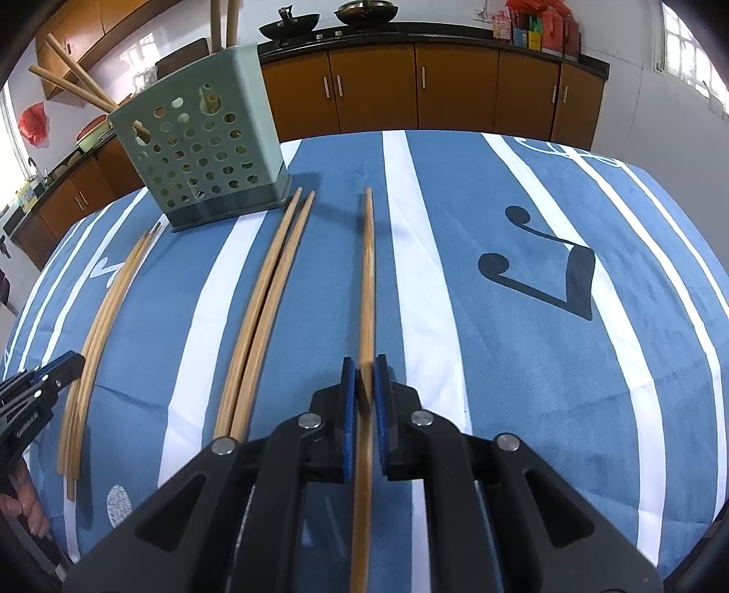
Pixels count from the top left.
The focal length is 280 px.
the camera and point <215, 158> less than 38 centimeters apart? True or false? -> true
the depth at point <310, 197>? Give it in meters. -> 0.218 meters, roughly.
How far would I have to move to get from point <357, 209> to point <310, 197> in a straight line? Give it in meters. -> I get 0.043 meters.
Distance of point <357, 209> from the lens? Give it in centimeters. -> 20.9 centimeters from the camera.
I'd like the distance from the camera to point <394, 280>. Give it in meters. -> The depth is 0.163 meters.
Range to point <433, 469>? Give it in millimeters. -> Point <433, 469> sits about 56 millimeters away.
